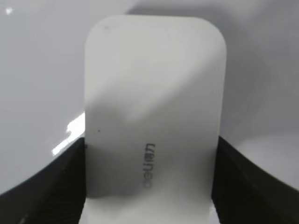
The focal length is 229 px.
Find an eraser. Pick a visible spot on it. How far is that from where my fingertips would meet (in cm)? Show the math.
Where the fingertips would meet: at (148, 151), depth: about 12.1 cm
Eraser: at (152, 93), depth: about 9.8 cm
Forward = object depth - fingertip depth = 9.8 - 12.1 = -2.3 cm
Right of the fingertips: about 0.2 cm
Down from the fingertips: about -3.0 cm
Distance = sqrt(forward^2 + right^2 + down^2) = sqrt((-2.3)^2 + 0.2^2 + (-3.0)^2) = 3.8 cm
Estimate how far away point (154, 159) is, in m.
0.10
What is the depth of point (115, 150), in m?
0.10
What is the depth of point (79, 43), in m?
0.15
